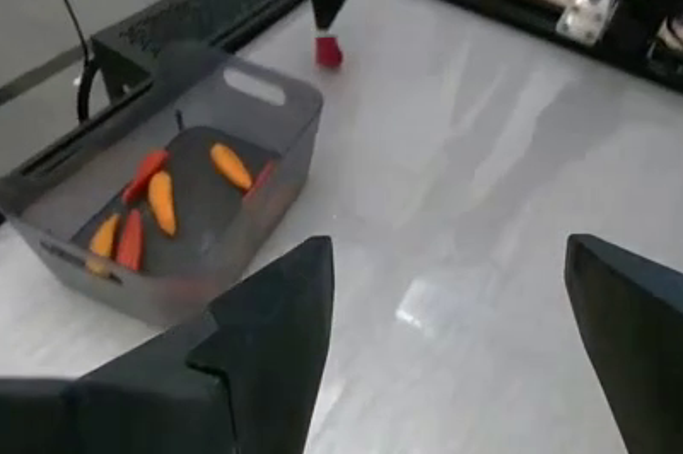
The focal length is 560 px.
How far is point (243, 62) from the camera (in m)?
0.437
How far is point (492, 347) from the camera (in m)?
0.386
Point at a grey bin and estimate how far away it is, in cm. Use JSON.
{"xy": [215, 99], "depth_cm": 46.8}
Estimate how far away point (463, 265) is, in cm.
43.1
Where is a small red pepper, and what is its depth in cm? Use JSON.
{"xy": [156, 159], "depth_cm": 44.0}
